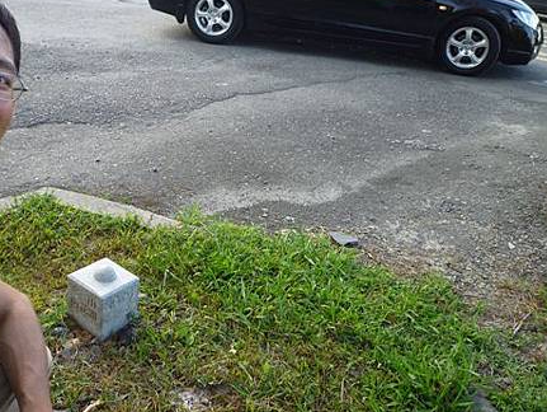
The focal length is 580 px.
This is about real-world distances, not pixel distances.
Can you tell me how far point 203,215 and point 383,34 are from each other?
4.38 metres

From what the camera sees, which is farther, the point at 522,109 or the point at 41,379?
the point at 522,109

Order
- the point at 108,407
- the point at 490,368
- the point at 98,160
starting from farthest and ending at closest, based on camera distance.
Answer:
the point at 98,160, the point at 490,368, the point at 108,407

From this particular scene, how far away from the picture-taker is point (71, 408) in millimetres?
1934

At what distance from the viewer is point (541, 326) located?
2.66 m

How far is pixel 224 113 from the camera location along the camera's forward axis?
15.8 feet

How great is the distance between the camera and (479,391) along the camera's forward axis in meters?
2.22

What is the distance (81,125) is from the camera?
13.9 ft

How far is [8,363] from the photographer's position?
1.63 meters

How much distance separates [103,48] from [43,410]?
536 cm

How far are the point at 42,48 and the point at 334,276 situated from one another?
4614 mm

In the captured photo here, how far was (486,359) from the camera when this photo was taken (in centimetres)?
237

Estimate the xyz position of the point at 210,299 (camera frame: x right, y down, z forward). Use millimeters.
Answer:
(-269, 394, 2471)

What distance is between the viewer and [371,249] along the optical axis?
312 cm

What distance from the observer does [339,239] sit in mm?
3144

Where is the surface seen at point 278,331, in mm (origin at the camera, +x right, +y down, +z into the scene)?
(19, 501, 2358)

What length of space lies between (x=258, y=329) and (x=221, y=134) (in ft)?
7.64

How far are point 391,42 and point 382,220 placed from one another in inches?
157

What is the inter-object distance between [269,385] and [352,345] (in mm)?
419

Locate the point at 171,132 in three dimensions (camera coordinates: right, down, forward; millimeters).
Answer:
(-757, -544, 4316)

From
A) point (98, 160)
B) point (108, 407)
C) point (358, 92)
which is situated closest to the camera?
point (108, 407)

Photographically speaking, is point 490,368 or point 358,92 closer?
point 490,368

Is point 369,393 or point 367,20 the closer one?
point 369,393
